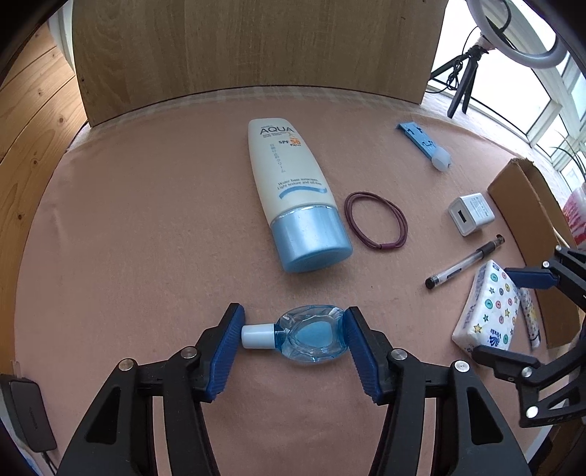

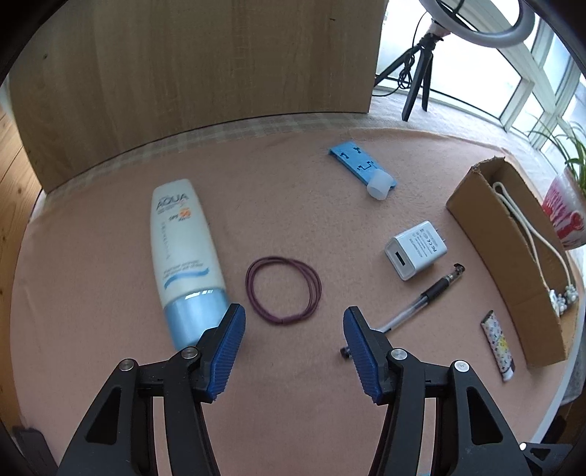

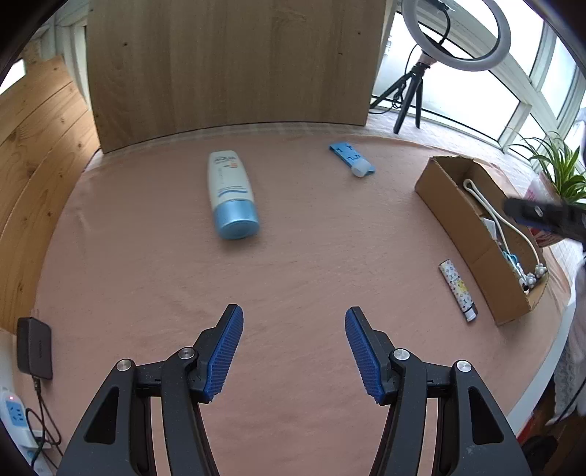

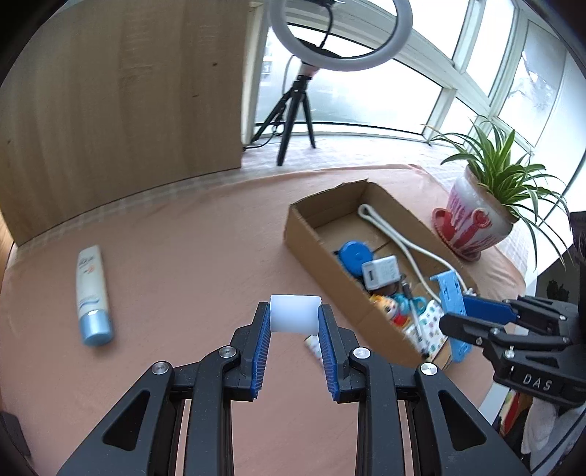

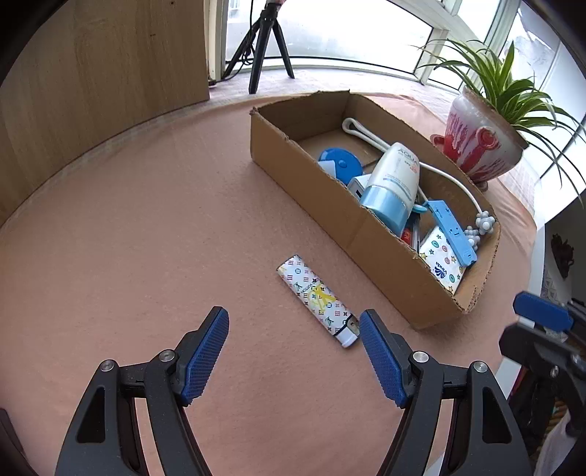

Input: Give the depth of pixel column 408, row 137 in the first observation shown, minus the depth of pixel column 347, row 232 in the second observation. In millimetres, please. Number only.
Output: 37
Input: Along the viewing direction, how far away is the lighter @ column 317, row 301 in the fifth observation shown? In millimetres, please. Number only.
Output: 156
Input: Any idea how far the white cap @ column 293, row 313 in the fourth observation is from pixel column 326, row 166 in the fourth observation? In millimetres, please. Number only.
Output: 403
